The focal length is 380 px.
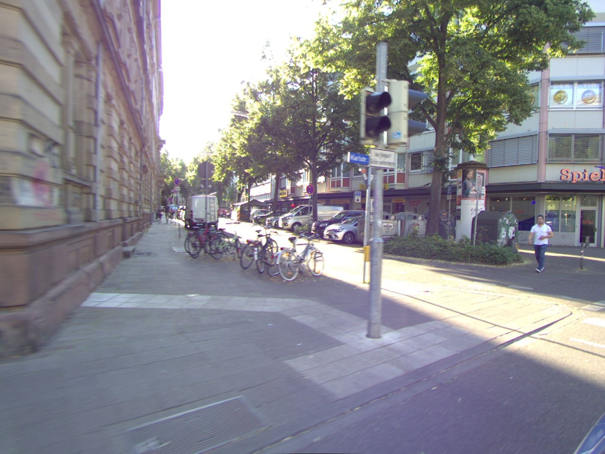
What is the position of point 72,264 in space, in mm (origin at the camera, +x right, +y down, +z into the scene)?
(-3448, 537, 5801)

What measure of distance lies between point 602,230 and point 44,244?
26.4m

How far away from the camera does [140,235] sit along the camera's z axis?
1861 cm

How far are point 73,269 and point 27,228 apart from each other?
228cm

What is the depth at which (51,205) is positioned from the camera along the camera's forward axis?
4.87 metres

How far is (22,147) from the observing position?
391 cm

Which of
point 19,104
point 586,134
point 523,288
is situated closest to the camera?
point 19,104

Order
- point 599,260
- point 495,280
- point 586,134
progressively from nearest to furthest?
point 495,280
point 599,260
point 586,134

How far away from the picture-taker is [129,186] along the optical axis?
1499cm

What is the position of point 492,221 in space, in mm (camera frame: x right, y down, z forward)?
(7848, -210, 15122)

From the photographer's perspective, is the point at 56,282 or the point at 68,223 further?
the point at 68,223

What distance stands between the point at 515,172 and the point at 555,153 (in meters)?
2.27

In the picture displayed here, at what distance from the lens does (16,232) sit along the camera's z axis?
3702 millimetres

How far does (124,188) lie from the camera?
1470 centimetres

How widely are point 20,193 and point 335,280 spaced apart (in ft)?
18.5

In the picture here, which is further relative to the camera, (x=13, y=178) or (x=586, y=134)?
(x=586, y=134)

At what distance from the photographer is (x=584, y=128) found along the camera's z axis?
20.8 m

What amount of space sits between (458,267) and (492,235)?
539 centimetres

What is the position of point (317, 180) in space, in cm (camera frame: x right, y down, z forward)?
(101, -299, 2516)

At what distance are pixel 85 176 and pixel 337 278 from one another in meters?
5.44

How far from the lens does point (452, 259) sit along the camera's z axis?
42.4 feet

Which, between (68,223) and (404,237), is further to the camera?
(404,237)

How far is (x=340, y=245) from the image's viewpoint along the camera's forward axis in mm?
17171
